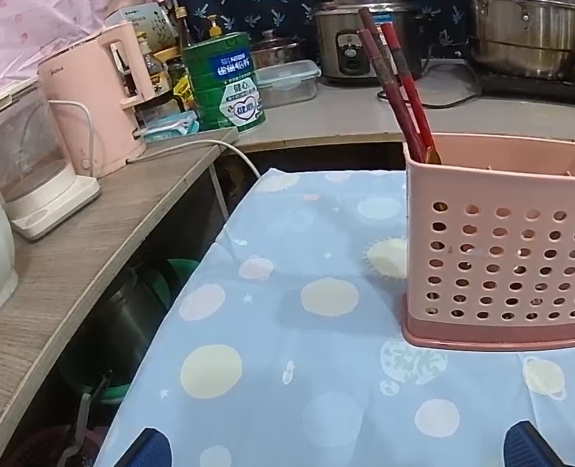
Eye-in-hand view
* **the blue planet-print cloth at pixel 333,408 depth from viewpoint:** 10.2 in
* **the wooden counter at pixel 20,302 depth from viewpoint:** 15.2 in
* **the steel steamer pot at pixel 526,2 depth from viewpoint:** 23.4 in
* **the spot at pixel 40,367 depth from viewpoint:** 11.8 in
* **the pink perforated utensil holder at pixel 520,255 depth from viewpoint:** 9.0 in
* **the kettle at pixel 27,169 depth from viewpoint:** 25.8 in
